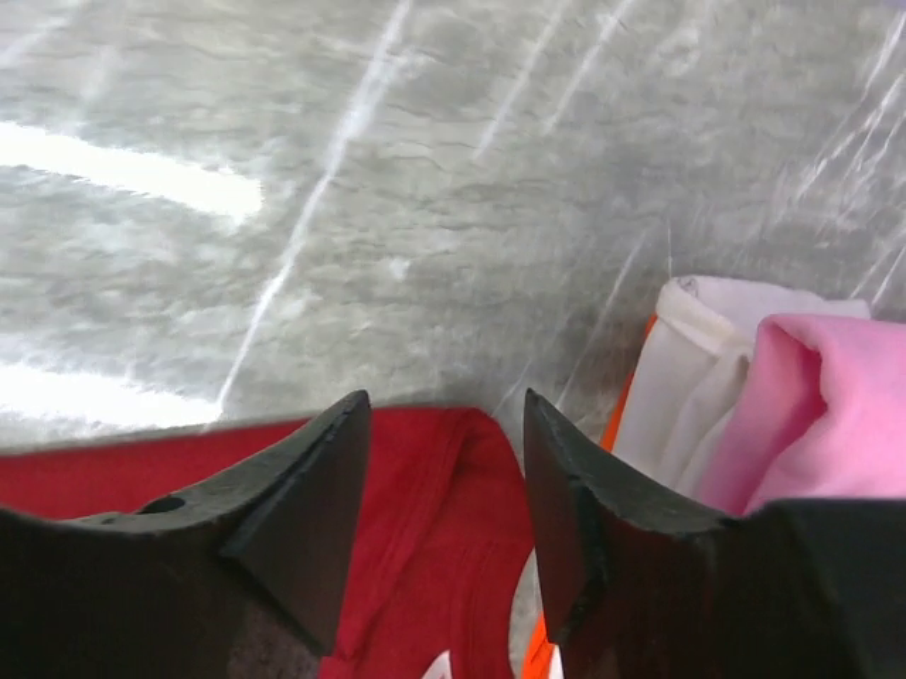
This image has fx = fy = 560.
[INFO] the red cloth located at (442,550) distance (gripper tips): 4.0 in
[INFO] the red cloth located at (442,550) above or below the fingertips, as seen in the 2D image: below
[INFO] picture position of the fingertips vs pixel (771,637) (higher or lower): higher
